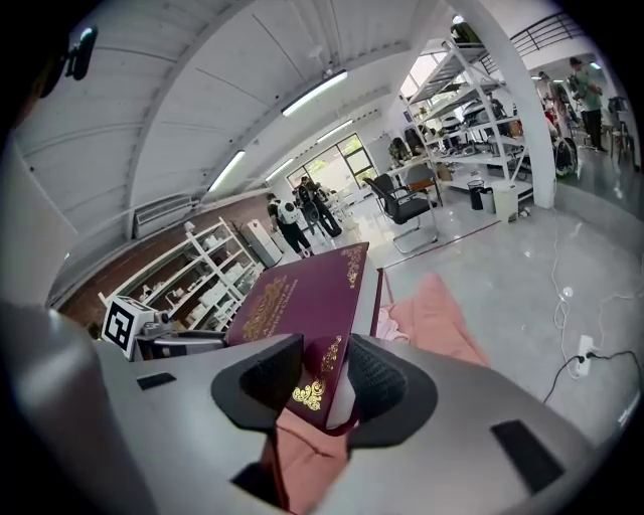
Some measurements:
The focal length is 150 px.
**Question:** Depth reading at the spot at pixel (213, 260)?
**Answer:** 3.19 m

**Question:** At what distance from the camera does the spot at pixel (217, 240) appear?
**Answer:** 3.20 m

**Question:** Need depth of the spot at pixel (276, 154) from the camera.
**Answer:** 4.05 m

**Question:** I need to know which of the spot at pixel (242, 261) and the spot at pixel (209, 327) is farther from the camera.
**Answer:** the spot at pixel (242, 261)

**Question:** depth of the spot at pixel (259, 150)
**Answer:** 3.23 m

**Question:** Give me the depth of the spot at pixel (404, 282).
**Answer:** 1.37 m

**Question:** Any idea how far the spot at pixel (276, 154) is from the spot at pixel (209, 327)?
**Answer:** 5.02 m

**Question:** Distance between the spot at pixel (217, 240) and the spot at pixel (213, 260) please
**Answer:** 0.48 m

